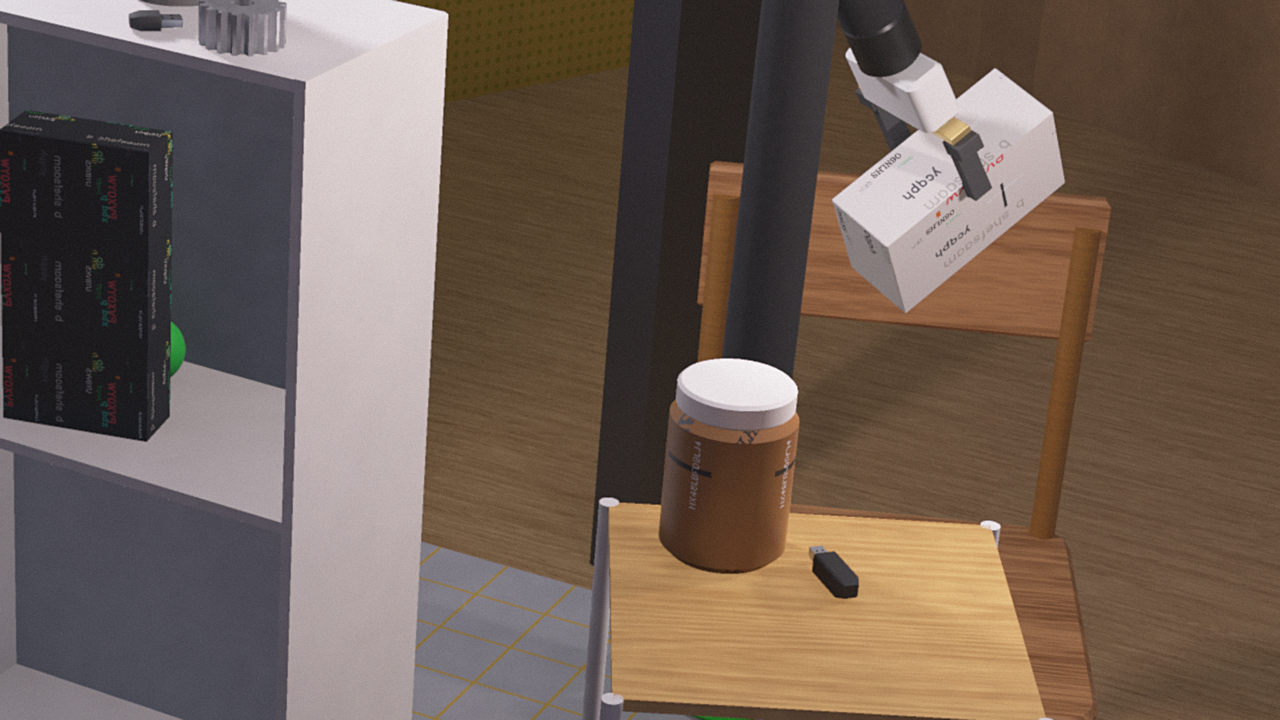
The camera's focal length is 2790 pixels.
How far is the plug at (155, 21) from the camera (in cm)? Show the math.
Real size ≈ 2.9 cm
Edges: (129, 21), (182, 21)
Apparent size = 182 - 129 = 53 px
Depth = focal length × real size / apparent size = 2790 × 2.9 / 53 = 152.7 cm
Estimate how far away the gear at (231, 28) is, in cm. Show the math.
Real size ≈ 4.7 cm
Edges: (198, 28), (285, 28)
Apparent size = 285 - 198 = 87 px
Depth = focal length × real size / apparent size = 2790 × 4.7 / 87 = 150.7 cm
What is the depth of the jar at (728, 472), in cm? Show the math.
Real size ≈ 11.8 cm
Edges: (720, 573), (739, 360)
Apparent size = √((739 - 720)² + (573 - 360)²) = 214 px
Depth = focal length × real size / apparent size = 2790 × 11.8 / 214 = 153.8 cm
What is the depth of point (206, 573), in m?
1.848
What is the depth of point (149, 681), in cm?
190.3
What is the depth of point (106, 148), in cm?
161.3
